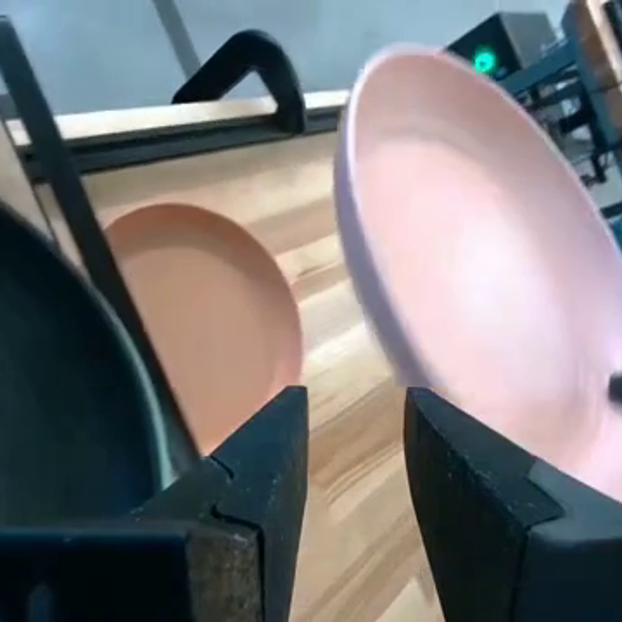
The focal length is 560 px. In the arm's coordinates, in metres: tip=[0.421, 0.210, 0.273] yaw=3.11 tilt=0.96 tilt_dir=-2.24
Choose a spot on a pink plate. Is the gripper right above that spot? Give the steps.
Pink plate: pixel (500, 296)
Going straight down, the gripper lands at: (154, 458)
Gap right in the image ≈ 0.131 m
Gap up in the image ≈ 0.075 m
Image right, in the arm's axes = (cos(yaw), sin(yaw)) = (cos(3.11), sin(3.11)) = (-1.000, 0.032)
Image up, in the arm's axes = (-sin(yaw), cos(yaw)) = (-0.032, -1.000)
Move = gap right × image right + gap up × image up = 0.131 × (-1.000, 0.032) + 0.075 × (-0.032, -1.000) = (-0.133, -0.071) m
Target = tip + move = (0.421, 0.210) + (-0.133, -0.071) = (0.288, 0.139) m
Length of the move = √((-0.133)² + (-0.071)²) = 0.151 m
Lined up (within 0.02 m)? 0.151 ≥ 0.02, so no
